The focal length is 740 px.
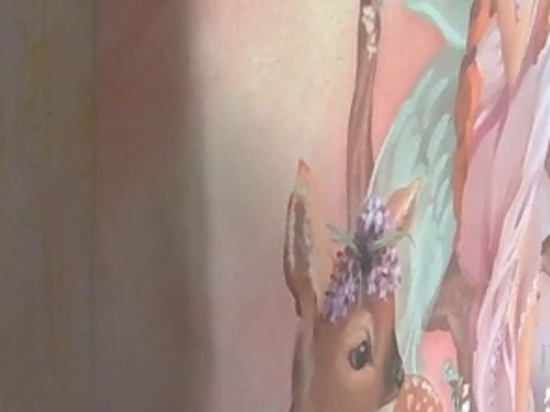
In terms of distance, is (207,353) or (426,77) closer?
(207,353)

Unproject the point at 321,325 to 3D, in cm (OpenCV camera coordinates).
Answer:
(0.5, 1.3, 8.2)

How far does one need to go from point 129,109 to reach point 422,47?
0.04 m

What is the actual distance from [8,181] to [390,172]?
0.148ft

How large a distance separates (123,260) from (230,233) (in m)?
0.01

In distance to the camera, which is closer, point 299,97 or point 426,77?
point 299,97

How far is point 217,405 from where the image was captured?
0.07 m

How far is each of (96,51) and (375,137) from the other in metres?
0.04

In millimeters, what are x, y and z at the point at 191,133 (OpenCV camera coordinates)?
(-8, -6, 66)

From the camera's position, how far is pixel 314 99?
79mm

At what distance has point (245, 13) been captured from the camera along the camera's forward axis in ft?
0.23

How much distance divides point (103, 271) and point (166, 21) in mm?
24

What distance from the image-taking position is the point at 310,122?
3.10 inches

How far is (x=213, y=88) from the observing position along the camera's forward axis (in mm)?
67

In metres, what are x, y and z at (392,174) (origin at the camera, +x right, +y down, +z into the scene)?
(0.014, -0.004, 0.093)

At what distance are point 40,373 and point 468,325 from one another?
6.7 centimetres

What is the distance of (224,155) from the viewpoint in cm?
6.8

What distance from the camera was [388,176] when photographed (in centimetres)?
9.2

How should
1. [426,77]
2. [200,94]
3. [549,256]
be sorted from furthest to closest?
1. [549,256]
2. [426,77]
3. [200,94]

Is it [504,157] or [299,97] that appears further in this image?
[504,157]

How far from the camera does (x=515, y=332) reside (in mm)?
131

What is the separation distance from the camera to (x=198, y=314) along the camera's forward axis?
0.07 m

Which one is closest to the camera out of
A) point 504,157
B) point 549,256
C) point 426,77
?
point 426,77
